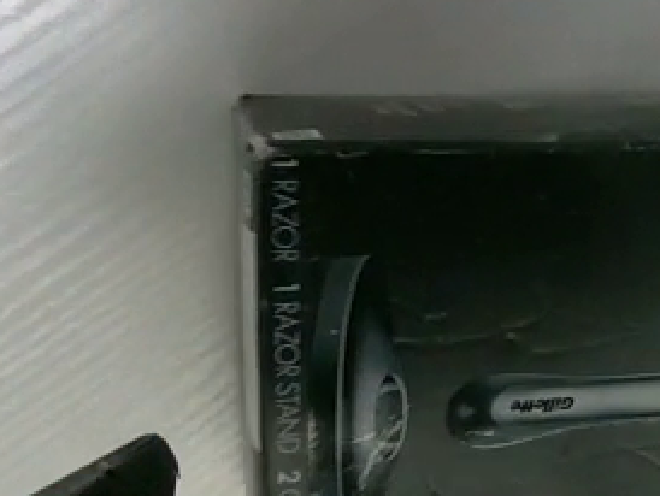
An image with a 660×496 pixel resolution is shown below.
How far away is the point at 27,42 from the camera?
19.2 centimetres

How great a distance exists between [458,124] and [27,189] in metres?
0.09

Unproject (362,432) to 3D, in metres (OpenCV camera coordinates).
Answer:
(0.006, 0.032, 0.163)

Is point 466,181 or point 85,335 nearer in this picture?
point 466,181

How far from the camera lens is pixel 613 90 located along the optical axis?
21.0 cm

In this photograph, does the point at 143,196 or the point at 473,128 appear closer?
the point at 473,128

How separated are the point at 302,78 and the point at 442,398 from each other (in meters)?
0.08

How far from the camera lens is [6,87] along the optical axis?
19.4 cm

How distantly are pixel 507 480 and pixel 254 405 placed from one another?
49mm

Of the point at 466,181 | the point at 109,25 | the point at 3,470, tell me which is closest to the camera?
the point at 466,181

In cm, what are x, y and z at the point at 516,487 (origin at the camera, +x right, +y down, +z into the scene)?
(3.5, 4.5, 17.2)

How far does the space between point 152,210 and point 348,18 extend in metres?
0.06

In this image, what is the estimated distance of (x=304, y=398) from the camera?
6.27 inches

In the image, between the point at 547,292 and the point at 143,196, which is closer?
the point at 547,292

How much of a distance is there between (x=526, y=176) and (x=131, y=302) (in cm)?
9.5

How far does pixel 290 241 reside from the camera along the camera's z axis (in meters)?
0.15

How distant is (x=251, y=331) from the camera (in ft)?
0.54

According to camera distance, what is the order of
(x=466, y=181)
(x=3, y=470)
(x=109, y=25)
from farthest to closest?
1. (x=3, y=470)
2. (x=109, y=25)
3. (x=466, y=181)

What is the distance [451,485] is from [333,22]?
0.10 metres

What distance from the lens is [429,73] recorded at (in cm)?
20.3

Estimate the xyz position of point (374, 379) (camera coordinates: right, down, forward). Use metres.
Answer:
(0.008, 0.022, 0.160)

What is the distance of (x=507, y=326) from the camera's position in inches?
6.36

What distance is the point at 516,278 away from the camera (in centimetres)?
15.9
